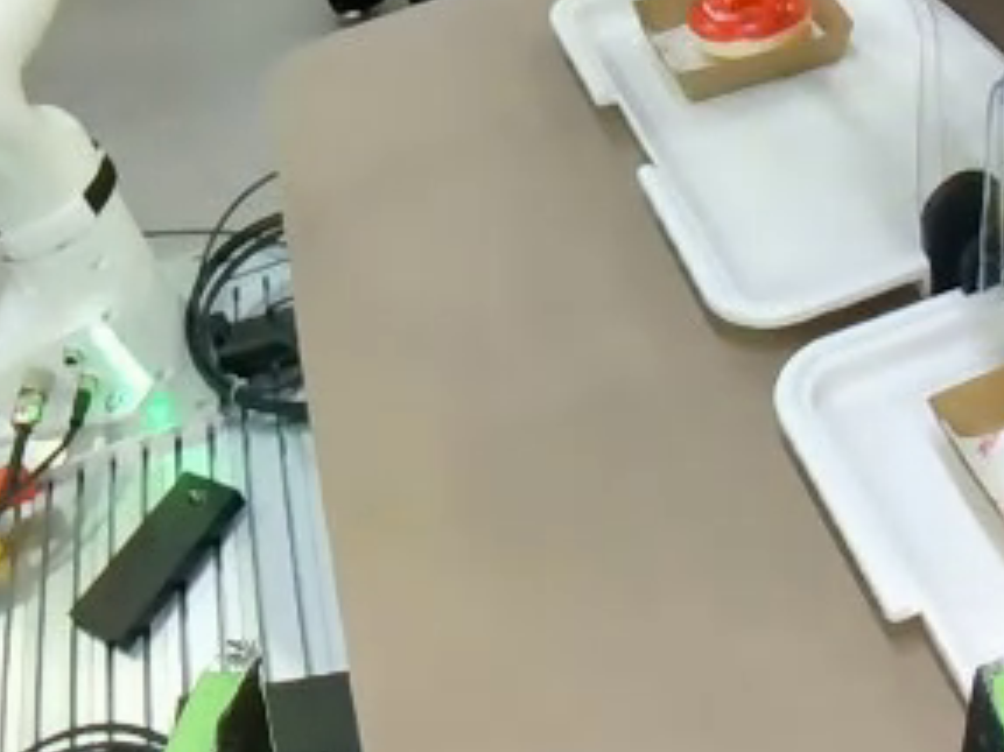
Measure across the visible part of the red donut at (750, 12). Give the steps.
Real size ≈ 9.2 cm
Opposite edges: (690, 15), (809, 15)
Size in pixels = 809 - 690 = 119 px
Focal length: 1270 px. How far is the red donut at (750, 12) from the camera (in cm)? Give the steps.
Distance from the camera = focal length × real size / size in pixels = 1270 × 9.2 / 119 = 98.2 cm
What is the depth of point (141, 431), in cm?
100.4
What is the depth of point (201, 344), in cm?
102.9
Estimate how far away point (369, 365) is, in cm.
79.2
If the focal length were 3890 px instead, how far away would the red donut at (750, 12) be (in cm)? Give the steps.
Distance from the camera = focal length × real size / size in pixels = 3890 × 9.2 / 119 = 300.7 cm
